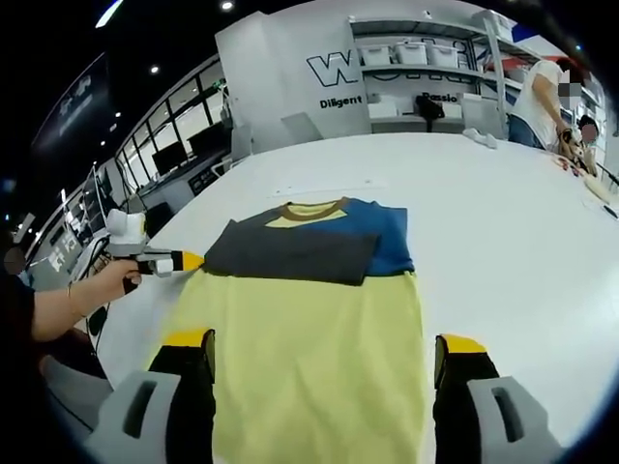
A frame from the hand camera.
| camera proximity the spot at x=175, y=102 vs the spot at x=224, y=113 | The spot at x=224, y=113. |
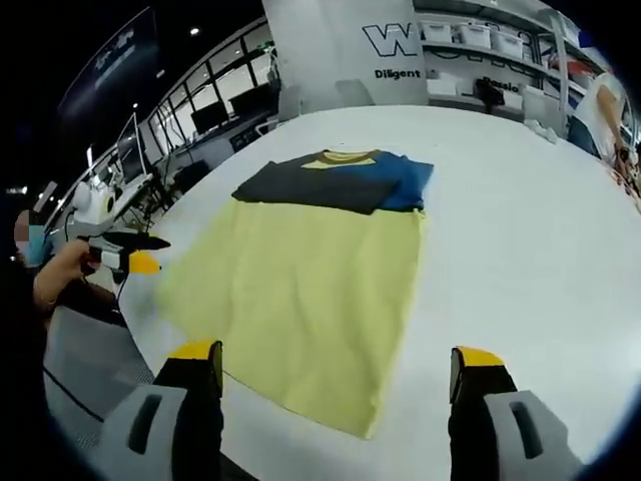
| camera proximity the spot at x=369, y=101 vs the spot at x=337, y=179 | The spot at x=337, y=179. |
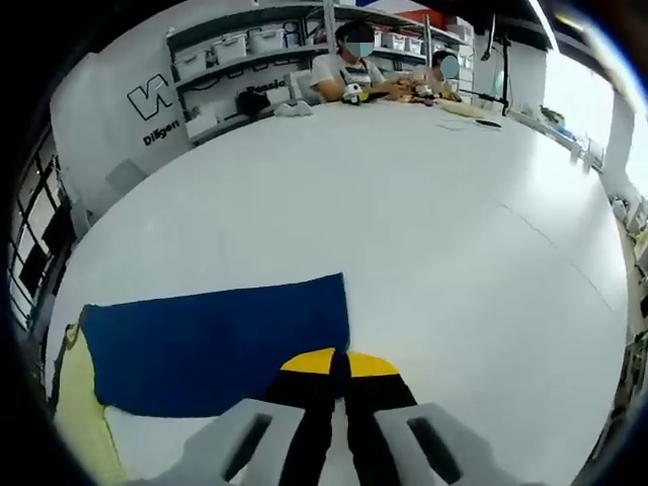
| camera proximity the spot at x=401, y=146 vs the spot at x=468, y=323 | The spot at x=468, y=323. |
